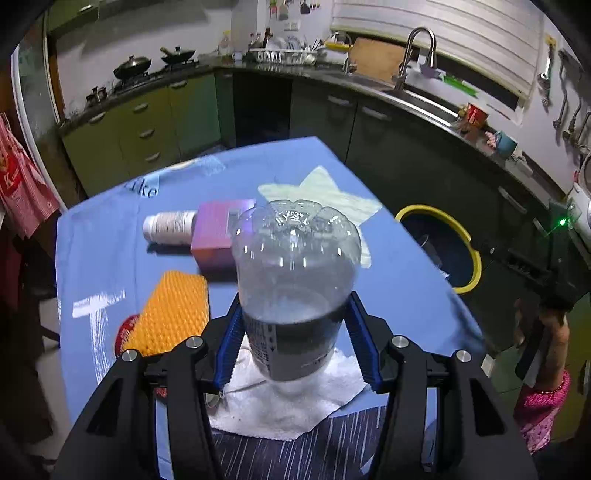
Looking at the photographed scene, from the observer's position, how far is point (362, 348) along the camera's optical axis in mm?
81

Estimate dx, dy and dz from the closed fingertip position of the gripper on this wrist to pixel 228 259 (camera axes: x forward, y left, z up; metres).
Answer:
(0.126, 0.076, 0.016)

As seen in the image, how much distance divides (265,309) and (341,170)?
1.350 feet

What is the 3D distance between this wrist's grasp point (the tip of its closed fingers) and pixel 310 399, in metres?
0.139

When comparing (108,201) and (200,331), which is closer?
(200,331)

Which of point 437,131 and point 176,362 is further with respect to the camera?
point 437,131

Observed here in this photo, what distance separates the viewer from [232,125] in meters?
1.585

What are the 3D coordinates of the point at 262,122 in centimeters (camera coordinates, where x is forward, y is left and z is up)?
(132.6, 20.5, 78.8)

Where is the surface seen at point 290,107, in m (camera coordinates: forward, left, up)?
(1.077, 0.014, 0.740)

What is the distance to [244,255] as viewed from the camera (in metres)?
0.087

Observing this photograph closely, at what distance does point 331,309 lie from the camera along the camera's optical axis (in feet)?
0.300

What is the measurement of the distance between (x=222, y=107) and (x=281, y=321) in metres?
1.938

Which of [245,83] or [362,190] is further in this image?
[245,83]

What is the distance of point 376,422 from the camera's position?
6.89 inches

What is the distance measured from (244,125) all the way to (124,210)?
1.390 metres

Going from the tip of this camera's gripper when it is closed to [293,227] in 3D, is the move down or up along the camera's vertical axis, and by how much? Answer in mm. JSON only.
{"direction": "up", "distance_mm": 42}

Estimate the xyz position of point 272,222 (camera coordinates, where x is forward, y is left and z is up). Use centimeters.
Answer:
(10.3, 1.0, 1.0)

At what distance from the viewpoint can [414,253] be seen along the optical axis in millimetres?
326

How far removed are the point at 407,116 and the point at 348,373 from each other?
2.796ft

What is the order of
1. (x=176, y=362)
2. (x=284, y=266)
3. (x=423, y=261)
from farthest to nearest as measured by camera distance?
(x=423, y=261), (x=284, y=266), (x=176, y=362)

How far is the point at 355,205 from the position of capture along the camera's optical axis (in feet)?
1.267

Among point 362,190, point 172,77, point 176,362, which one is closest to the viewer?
point 176,362

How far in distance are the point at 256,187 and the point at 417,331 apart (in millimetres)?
349

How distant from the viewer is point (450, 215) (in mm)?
748

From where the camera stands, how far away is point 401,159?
800 millimetres

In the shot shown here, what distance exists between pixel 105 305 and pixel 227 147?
1.884m

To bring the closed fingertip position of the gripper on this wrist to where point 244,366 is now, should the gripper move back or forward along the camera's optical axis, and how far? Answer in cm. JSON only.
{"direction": "forward", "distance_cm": 7.7}
